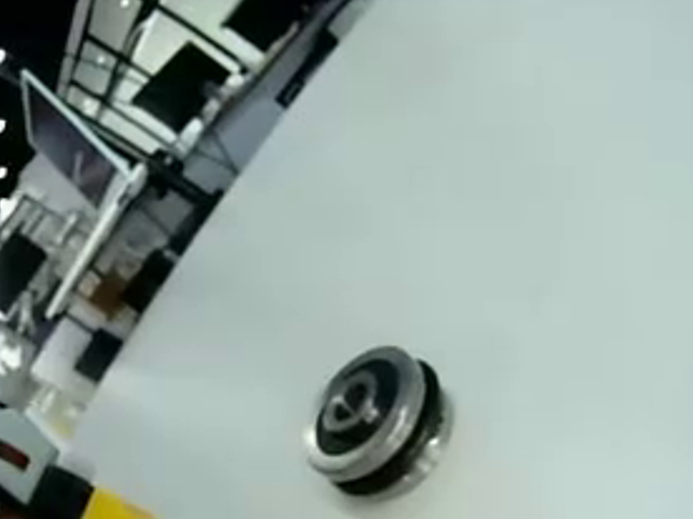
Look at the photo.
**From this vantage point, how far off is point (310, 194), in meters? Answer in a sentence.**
The estimated depth of point (310, 194) from the camera is 0.400 meters.

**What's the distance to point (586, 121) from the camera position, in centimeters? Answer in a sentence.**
From where the picture was taken, point (586, 121) is about 19.4 centimeters away.

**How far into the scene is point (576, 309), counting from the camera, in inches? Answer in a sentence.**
The depth of point (576, 309) is 5.4 inches.

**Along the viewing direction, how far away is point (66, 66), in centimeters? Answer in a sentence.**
The camera is separated from point (66, 66) by 404.3 centimeters.

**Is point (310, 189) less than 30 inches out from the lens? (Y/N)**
Y

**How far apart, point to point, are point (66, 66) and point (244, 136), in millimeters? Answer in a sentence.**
A string stretched from point (66, 66) to point (244, 136) would measure 2904 millimeters.

